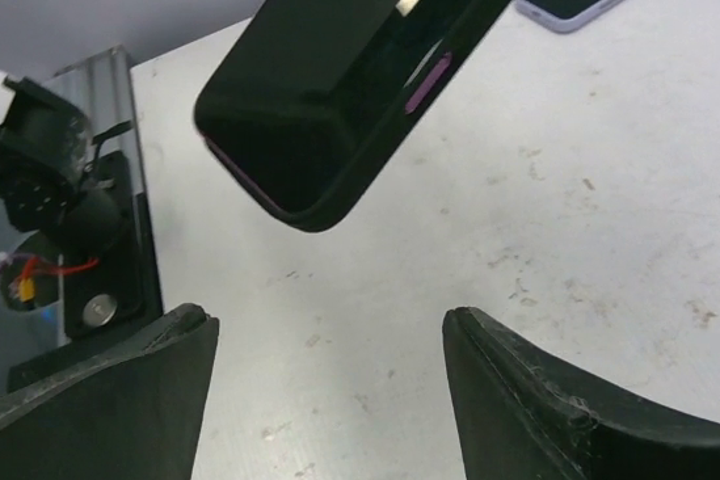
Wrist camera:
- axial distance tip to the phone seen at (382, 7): 6.9 cm
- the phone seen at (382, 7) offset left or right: 1.5 cm to the right
